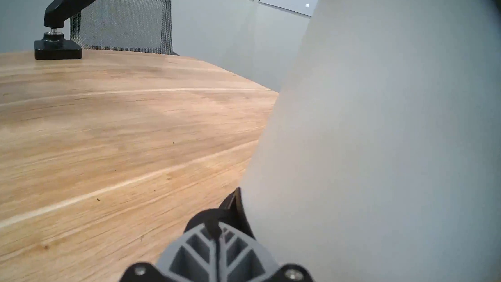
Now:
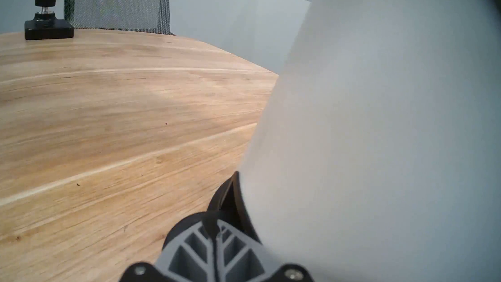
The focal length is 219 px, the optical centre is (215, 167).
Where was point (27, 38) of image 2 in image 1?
[37, 57]
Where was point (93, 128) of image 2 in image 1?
[108, 147]
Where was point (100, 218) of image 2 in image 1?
[120, 229]
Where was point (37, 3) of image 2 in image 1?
[46, 24]
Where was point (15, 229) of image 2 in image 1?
[43, 239]
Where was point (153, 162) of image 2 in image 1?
[163, 178]
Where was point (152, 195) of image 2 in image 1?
[164, 209]
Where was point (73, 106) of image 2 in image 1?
[89, 126]
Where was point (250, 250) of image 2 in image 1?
[251, 251]
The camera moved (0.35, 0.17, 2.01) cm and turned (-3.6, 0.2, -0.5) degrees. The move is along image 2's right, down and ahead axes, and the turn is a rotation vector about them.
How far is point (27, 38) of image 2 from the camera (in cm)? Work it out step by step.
In image 1: (37, 57)
Lens distortion: too large to triangulate
Estimated depth ≈ 33.6 cm
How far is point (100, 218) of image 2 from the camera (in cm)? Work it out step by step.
In image 1: (120, 229)
Lens distortion: small
Without the rotation = (120, 229) rotated by (3.6, -0.2, 0.5) degrees = (120, 214)
Parallax in x = 120 - 100 = 20 px
Pixels from centre = 120 - 215 = -95 px
Depth = (focal length · move right - pixels from centre · move ahead) / parallax = (219 · 0.35 - (-95) · 2.01) / 20 = (76.65 - (-190.95)) / 20 = 267.6 / 20 = 13.4 cm
